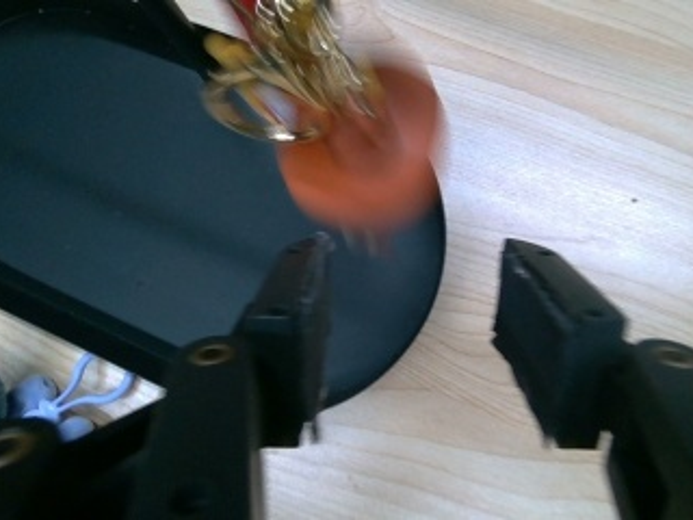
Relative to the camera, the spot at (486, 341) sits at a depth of 21.6 cm.
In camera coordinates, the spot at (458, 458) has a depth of 21.2 cm.
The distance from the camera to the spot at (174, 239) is 24.2 cm.
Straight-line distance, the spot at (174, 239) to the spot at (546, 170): 18.6 cm.
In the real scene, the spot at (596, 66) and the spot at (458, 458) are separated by 19.9 cm, point to point.
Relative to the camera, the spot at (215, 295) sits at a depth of 23.6 cm.
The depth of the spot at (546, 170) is 22.0 cm.
